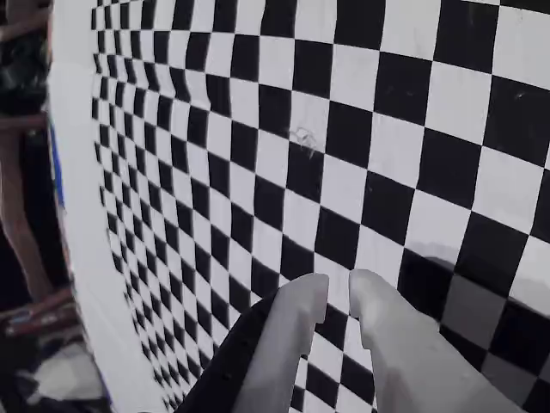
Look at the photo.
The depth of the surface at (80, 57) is 39.2 centimeters.
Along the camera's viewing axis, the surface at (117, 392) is 65.2 centimeters out.
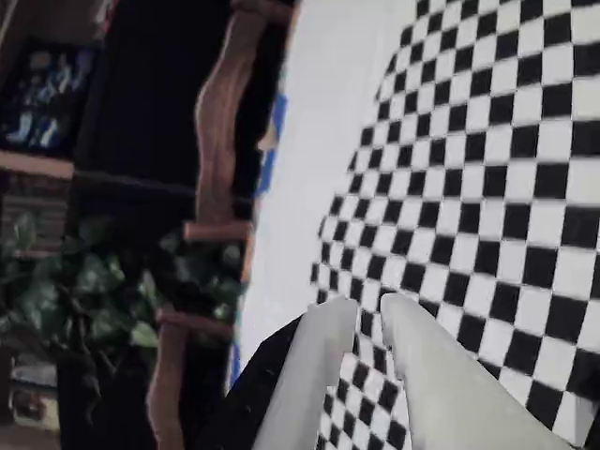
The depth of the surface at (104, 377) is 105.4 centimeters.
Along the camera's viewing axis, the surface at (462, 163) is 28.1 centimeters out.
